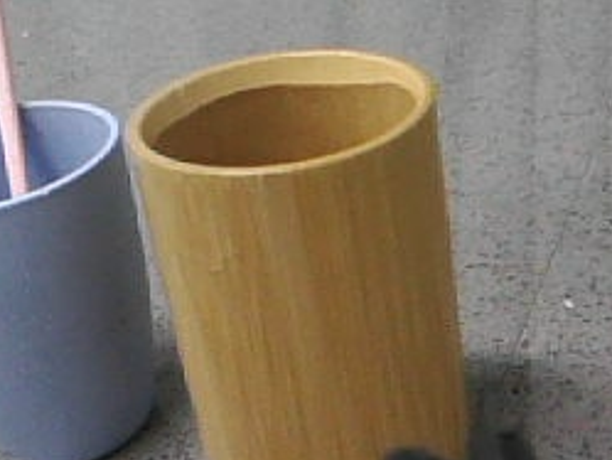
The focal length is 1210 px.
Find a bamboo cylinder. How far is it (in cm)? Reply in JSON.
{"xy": [372, 350], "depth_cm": 32.4}
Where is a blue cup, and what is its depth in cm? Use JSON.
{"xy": [28, 289], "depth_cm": 35.6}
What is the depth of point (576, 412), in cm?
40.1
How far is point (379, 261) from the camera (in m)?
0.32
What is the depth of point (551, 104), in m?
0.61
